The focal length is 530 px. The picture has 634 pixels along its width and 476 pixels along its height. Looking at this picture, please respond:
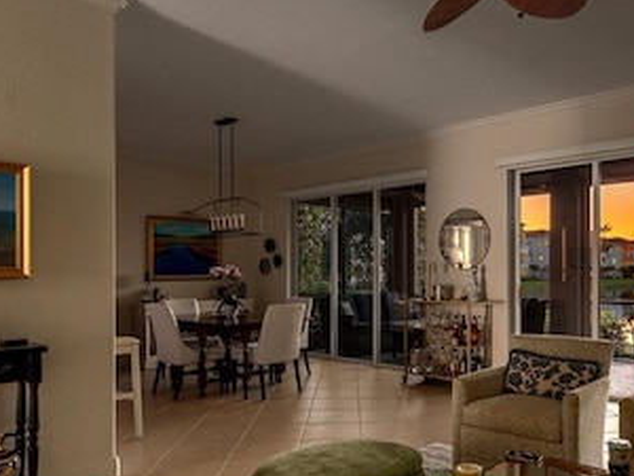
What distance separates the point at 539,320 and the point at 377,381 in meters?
1.91

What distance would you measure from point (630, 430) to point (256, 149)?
573cm

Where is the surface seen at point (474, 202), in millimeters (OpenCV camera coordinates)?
(1759, -370, 5602)

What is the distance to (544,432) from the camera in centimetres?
255

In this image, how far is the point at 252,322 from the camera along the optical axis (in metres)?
5.32

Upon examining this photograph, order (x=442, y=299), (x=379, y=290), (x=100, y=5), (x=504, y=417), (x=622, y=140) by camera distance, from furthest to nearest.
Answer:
(x=379, y=290) → (x=442, y=299) → (x=622, y=140) → (x=100, y=5) → (x=504, y=417)

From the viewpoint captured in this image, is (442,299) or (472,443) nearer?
(472,443)

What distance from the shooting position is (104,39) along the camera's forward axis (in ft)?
10.9

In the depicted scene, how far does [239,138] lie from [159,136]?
0.91 metres

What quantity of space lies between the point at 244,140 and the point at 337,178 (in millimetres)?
1322

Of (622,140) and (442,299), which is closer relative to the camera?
(622,140)

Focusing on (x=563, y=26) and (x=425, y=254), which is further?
(x=425, y=254)

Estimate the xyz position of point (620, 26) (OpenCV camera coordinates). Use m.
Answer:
(1.98, -1.35, 3.30)

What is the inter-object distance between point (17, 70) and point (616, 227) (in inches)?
188

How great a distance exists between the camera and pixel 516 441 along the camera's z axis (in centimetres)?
265

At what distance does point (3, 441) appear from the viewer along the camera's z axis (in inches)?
115

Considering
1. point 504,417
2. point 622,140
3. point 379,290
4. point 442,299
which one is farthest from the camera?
point 379,290

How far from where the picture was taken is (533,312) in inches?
206

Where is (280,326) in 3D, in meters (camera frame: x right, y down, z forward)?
(-0.31, 0.88, 5.10)

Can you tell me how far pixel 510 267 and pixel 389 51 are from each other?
8.49ft

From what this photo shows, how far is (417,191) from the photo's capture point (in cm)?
652

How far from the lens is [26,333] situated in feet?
9.72

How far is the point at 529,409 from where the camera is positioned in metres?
2.70
